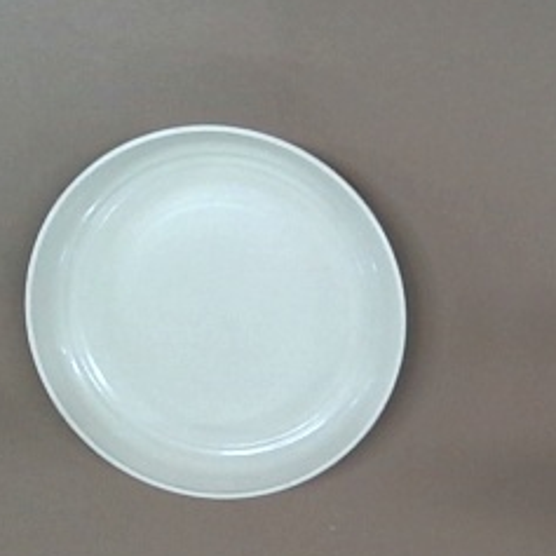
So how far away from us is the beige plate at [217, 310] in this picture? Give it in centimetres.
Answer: I'd say 49 cm.
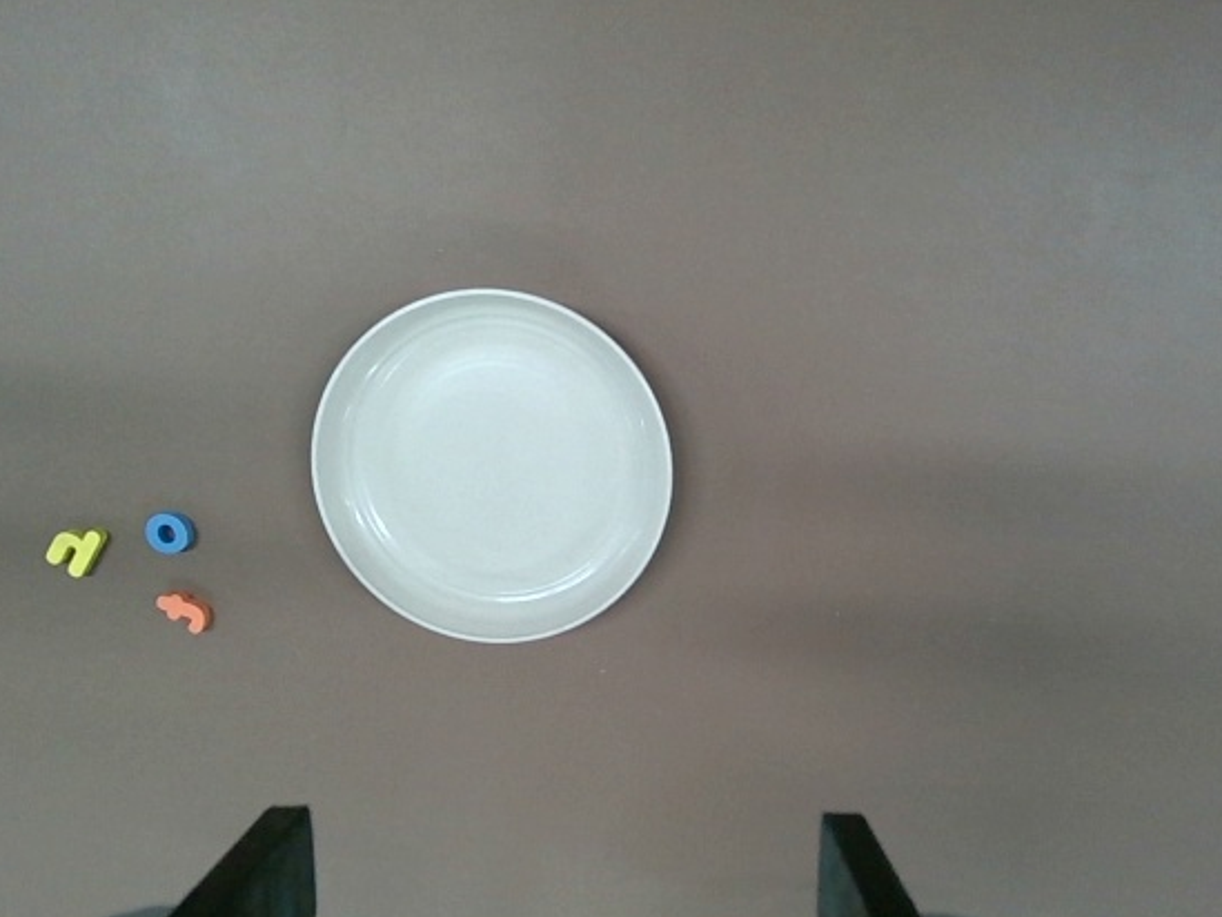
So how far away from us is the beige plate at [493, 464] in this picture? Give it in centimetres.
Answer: I'd say 49 cm.
